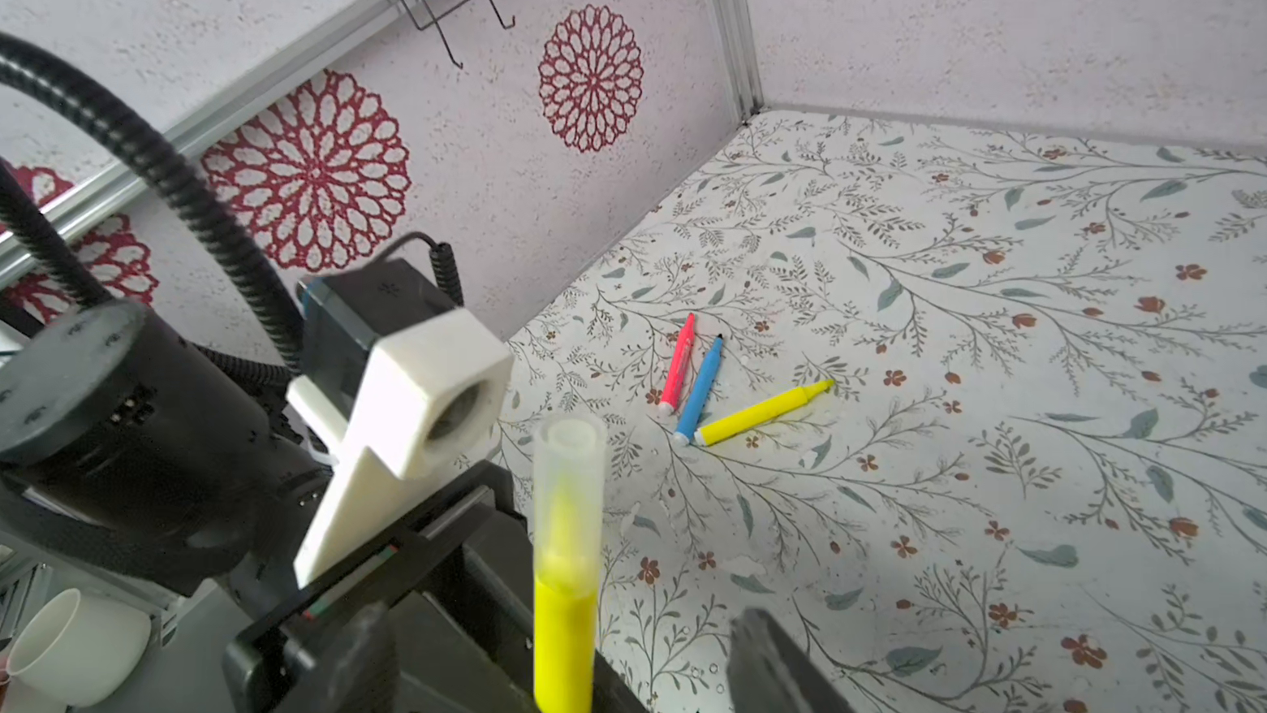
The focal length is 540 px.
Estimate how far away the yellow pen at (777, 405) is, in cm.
45.2
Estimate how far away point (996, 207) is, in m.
0.517
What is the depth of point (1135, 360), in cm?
38.0
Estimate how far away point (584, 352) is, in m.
0.628
